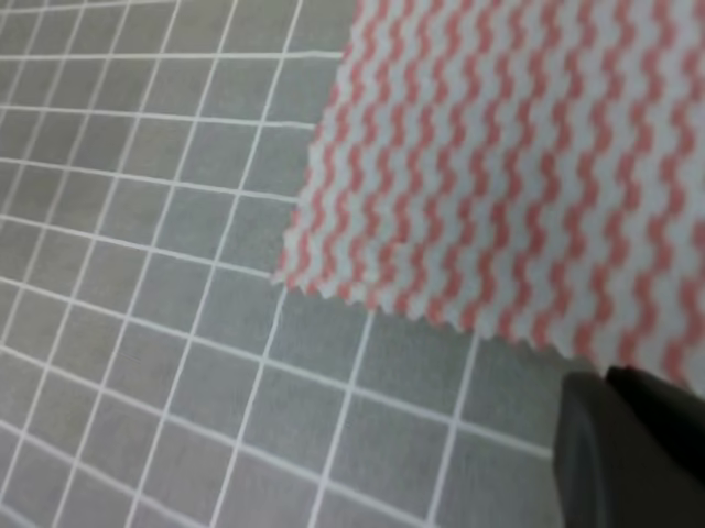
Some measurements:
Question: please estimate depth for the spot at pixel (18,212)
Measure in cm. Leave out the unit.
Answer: 43.3

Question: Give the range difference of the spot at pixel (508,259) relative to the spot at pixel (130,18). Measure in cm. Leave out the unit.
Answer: -16.9

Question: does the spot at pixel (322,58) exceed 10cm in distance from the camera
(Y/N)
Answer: Y

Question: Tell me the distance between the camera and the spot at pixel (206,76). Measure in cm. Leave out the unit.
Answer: 38.0

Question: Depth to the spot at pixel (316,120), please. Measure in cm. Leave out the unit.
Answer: 33.1

